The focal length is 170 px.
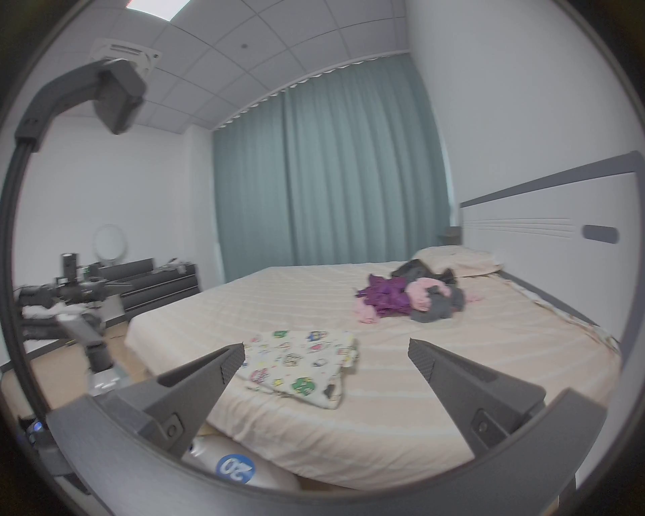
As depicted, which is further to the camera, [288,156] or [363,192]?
[288,156]

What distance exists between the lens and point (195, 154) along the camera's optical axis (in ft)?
7.223

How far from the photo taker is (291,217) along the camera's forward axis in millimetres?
2144

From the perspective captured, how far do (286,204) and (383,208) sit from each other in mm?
1157

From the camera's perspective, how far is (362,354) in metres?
0.409

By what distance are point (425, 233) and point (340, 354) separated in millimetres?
1713

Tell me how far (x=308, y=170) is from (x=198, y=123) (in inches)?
91.77

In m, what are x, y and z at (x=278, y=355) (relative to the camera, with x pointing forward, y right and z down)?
(0.392, -0.107, 0.238)

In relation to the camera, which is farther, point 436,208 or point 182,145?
point 182,145

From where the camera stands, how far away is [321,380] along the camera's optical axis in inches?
12.34

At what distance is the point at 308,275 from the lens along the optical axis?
1367 mm

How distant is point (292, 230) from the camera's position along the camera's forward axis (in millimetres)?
2151

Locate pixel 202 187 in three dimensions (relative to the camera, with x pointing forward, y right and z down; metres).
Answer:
(2.394, -1.966, -1.166)

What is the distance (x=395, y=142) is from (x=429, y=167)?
1.425 ft

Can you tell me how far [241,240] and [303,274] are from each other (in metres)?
1.532

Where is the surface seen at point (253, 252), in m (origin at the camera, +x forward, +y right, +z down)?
(2.408, -0.988, -0.090)

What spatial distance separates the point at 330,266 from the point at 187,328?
1.229m

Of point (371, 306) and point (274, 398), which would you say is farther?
point (371, 306)

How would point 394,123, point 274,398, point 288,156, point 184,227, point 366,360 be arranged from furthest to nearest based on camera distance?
1. point 184,227
2. point 288,156
3. point 394,123
4. point 366,360
5. point 274,398

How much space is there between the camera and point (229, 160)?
2365 millimetres

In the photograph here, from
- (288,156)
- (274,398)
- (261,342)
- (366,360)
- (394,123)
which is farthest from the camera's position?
(288,156)

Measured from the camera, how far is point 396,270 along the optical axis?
2.912 feet

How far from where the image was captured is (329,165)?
1.833 metres
